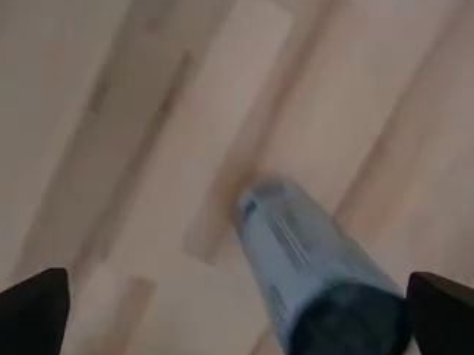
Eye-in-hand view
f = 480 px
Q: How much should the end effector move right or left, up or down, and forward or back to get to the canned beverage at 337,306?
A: Right: 4.2 centimeters, down: 4.5 centimeters and forward: 7.1 centimeters.
